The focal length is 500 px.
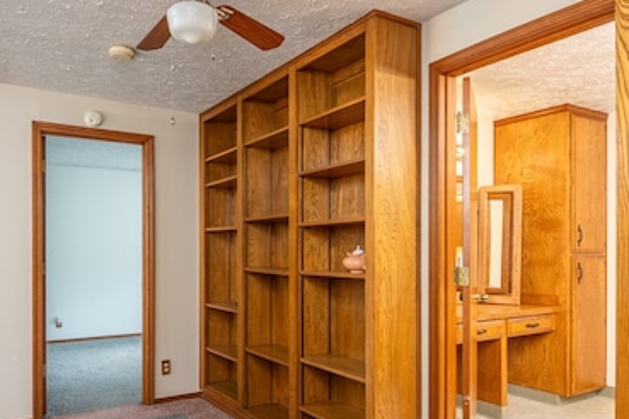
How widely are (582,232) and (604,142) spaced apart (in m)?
0.83

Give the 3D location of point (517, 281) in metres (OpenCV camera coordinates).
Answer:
(1.61, 0.61, 4.35)

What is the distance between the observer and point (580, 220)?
432 centimetres

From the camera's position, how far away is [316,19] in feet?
8.29

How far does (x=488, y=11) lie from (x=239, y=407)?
277 centimetres

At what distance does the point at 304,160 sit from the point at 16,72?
1.88 metres

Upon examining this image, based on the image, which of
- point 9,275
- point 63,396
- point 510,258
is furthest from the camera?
point 510,258

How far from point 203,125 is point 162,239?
97 cm

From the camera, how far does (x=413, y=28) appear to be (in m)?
2.62

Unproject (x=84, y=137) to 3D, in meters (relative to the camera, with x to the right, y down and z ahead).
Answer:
(-1.68, -0.53, 3.52)

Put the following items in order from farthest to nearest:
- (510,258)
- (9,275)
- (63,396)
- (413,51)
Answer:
1. (510,258)
2. (63,396)
3. (9,275)
4. (413,51)

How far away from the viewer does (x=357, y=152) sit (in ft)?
9.83

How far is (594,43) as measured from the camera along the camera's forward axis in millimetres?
3062

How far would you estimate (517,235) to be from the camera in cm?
442

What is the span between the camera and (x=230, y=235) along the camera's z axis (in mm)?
4101

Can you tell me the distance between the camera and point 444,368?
2.43 metres

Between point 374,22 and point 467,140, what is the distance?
2.38 feet

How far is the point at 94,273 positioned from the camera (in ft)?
20.3

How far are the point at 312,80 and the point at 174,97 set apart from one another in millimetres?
1150

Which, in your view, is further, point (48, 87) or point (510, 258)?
point (510, 258)

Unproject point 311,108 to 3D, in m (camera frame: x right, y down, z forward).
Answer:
(-0.04, -0.58, 3.03)

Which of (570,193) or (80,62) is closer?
(80,62)
